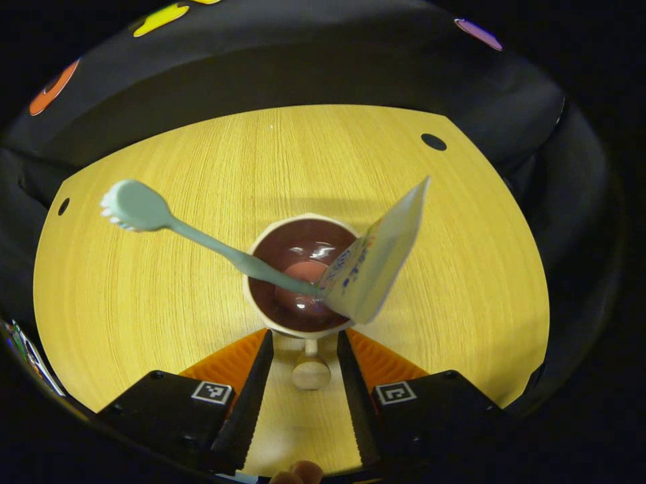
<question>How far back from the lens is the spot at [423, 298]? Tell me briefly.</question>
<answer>Somewhere near 19.7 centimetres.</answer>
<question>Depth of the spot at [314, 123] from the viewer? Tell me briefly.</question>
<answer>That's 28.8 centimetres.</answer>
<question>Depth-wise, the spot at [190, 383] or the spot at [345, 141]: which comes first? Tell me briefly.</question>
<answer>The spot at [190, 383] is closer.</answer>
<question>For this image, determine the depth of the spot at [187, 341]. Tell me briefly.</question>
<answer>Looks like 16.1 centimetres.</answer>
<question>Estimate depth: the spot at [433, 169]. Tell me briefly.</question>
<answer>I'd estimate 27.6 centimetres.</answer>
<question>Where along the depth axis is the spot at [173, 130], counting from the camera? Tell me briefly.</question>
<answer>26.9 centimetres or so.</answer>
